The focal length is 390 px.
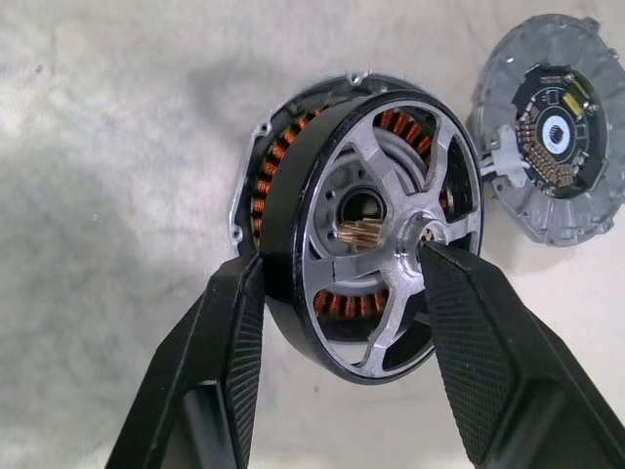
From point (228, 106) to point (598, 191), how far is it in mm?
165

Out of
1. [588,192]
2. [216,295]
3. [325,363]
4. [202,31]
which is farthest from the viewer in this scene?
[588,192]

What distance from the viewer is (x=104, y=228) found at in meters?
0.133

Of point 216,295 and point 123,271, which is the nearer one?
point 216,295

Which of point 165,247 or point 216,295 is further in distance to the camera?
point 165,247

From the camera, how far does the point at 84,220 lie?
5.16 inches

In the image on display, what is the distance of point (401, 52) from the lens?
0.495 feet

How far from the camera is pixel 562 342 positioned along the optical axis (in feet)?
0.207

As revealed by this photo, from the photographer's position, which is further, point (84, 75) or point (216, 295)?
point (84, 75)

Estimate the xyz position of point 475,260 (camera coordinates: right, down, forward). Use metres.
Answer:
(0.035, 0.005, 0.081)

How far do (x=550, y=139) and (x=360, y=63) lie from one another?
8.8 centimetres

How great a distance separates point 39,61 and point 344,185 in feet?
0.344

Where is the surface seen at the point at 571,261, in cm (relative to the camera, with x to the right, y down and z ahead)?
(13.4, 1.4, 19.3)

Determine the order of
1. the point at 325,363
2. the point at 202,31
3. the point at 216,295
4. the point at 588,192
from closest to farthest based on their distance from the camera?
the point at 216,295 → the point at 325,363 → the point at 202,31 → the point at 588,192

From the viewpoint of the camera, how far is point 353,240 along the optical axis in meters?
0.112

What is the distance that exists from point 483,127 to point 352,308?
0.290 ft

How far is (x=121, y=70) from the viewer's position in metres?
0.128

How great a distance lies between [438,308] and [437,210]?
4.1 cm

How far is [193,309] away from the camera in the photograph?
0.234 ft

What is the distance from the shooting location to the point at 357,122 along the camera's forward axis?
102mm

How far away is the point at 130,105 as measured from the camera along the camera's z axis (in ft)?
0.425

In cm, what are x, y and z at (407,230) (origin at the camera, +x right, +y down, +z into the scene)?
(2.9, -0.1, 11.1)

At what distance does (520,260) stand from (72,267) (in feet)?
0.623
